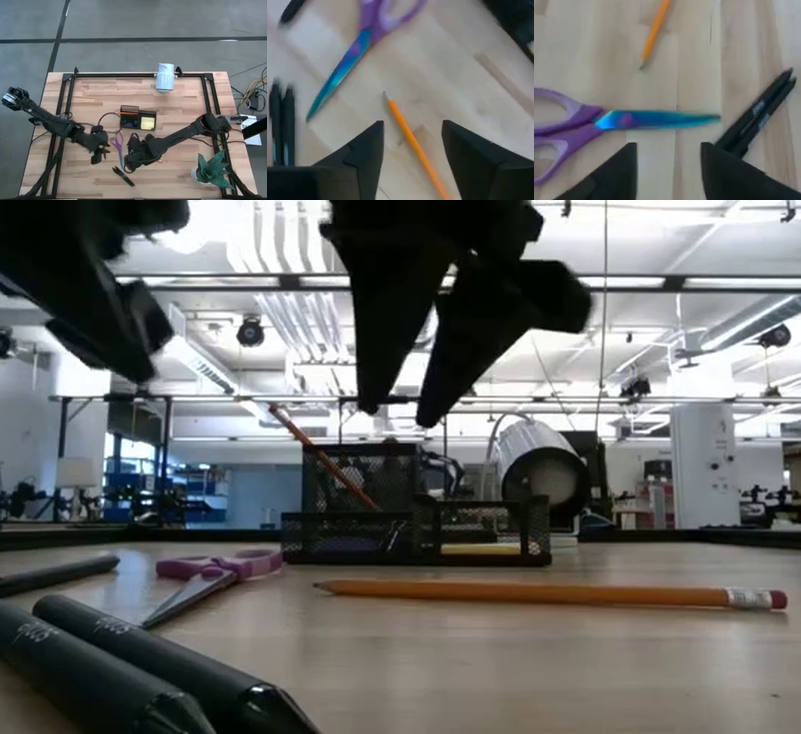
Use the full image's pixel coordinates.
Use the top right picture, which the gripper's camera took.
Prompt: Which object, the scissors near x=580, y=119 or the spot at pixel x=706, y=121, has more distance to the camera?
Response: The spot at pixel x=706, y=121.

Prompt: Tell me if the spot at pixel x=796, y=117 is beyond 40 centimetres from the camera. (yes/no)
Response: No.

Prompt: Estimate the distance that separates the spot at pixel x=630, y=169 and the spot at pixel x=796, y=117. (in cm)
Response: ~26.8 centimetres.

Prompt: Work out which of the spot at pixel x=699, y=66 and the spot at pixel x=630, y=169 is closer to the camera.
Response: The spot at pixel x=630, y=169.

